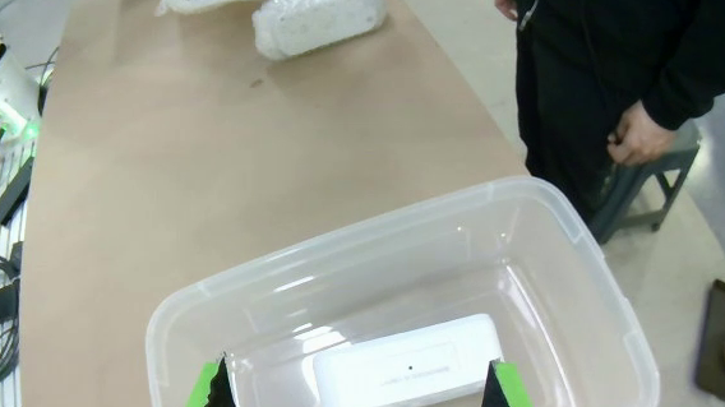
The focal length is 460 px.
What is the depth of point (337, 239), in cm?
33.5
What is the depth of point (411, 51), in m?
0.56
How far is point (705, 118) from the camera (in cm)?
152.0
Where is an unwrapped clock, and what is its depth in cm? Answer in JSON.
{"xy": [410, 384], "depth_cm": 30.1}
